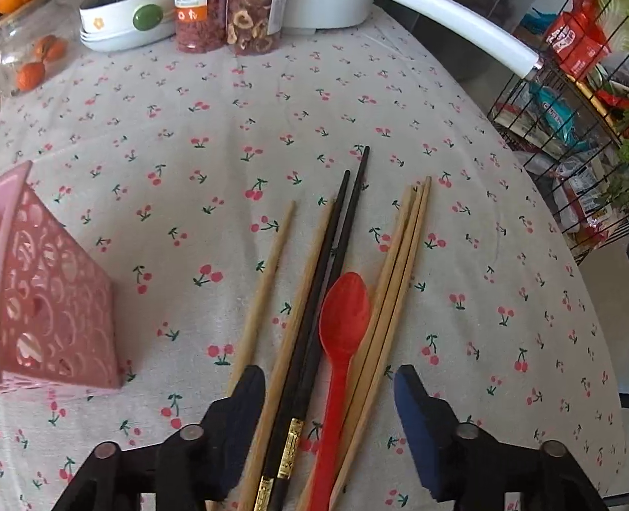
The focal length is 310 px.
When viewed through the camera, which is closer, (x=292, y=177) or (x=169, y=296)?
(x=169, y=296)

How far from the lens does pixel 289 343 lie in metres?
0.156

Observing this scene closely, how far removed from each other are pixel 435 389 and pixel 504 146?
277mm

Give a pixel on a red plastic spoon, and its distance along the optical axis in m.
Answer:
[337, 355], 0.151 m

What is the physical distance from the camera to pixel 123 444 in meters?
0.118

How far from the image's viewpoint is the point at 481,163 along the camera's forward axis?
25.8 cm

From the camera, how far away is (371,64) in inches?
11.86

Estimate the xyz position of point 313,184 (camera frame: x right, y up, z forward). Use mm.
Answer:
(-1, 49, 209)

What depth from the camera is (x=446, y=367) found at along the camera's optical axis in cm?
16.5

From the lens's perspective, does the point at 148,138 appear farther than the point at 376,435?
Yes

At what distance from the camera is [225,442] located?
0.227 feet

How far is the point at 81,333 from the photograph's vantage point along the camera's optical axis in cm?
10.7

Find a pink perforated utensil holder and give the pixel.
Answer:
(49,295)

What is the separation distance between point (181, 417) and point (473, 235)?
0.756 ft

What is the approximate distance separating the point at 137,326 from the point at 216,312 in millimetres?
48

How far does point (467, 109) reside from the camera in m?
0.300

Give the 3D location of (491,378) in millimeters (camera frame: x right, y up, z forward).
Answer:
(115, -77, 164)

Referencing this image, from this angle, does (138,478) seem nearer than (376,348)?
Yes

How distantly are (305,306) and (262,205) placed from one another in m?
0.072
